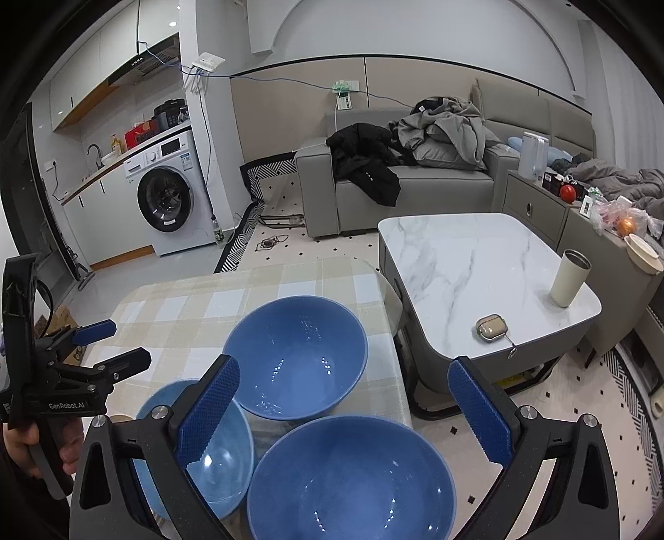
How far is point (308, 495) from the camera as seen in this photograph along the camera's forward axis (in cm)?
20.7

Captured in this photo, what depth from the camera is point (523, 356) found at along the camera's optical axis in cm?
49.4

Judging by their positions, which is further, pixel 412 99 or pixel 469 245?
pixel 412 99

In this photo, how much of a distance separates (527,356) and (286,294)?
59.8 cm

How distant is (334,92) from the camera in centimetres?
163.2

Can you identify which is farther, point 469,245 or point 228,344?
point 469,245

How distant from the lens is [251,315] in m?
0.346

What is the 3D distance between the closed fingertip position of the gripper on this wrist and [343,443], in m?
0.167

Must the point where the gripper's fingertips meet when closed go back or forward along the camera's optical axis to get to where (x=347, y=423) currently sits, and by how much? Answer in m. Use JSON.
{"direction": "forward", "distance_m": 0.097}

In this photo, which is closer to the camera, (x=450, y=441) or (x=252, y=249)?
(x=450, y=441)

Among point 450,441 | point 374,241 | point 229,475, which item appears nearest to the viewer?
point 229,475

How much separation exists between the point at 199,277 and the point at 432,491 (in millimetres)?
664

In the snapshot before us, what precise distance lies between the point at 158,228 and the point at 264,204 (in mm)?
1003

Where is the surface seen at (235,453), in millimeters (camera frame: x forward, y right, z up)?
(257, -142, -219)

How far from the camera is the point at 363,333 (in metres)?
0.304

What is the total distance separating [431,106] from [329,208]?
3.491 feet

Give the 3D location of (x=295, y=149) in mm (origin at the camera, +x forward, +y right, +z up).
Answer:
(1958, -426, 1188)

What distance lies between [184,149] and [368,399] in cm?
182.3

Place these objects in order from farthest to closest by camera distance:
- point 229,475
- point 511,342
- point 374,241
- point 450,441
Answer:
1. point 374,241
2. point 450,441
3. point 511,342
4. point 229,475

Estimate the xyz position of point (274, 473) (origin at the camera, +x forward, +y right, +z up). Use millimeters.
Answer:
(194, -69, -185)

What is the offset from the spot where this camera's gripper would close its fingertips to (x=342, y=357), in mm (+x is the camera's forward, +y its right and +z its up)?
(201, -4, -58)

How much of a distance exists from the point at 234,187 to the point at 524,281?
6.411 ft

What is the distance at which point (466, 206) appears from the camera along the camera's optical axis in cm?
148.8

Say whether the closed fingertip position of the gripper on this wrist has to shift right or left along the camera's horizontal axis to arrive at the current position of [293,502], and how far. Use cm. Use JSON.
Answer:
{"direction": "left", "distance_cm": 5.4}

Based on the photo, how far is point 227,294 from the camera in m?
0.530

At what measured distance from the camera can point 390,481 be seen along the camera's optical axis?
21.5 cm

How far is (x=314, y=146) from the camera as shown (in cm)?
144.8
